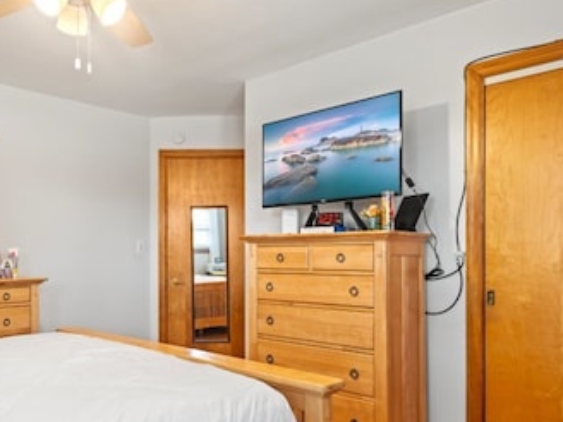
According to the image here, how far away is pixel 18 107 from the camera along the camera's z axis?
3.91 metres

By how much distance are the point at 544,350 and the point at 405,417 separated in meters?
0.72

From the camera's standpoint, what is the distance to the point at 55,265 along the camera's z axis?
159 inches

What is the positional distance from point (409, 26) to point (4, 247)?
3.12 m

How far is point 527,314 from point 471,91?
1169 mm

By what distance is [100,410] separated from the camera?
3.98 feet

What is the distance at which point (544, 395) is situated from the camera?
263 cm

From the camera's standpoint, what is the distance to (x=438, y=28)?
3124 mm

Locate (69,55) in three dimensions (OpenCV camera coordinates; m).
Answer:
(-1.38, -1.00, 3.33)

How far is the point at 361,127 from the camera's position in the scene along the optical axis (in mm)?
3081

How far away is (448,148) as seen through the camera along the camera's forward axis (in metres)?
3.04

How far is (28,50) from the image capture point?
320 cm

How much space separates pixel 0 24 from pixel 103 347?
197cm

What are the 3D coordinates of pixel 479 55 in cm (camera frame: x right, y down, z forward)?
(100, -80, 297)

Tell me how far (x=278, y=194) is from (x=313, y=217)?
32cm

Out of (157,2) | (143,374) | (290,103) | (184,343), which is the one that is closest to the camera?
(143,374)

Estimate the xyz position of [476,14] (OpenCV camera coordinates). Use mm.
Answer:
(993, -1017, 3007)

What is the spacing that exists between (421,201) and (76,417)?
87.8 inches

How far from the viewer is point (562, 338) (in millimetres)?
2621

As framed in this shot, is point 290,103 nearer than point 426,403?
No

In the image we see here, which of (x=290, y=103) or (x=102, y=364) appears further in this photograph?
(x=290, y=103)

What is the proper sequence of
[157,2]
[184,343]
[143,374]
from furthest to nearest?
[184,343], [157,2], [143,374]

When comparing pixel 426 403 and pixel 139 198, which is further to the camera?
pixel 139 198
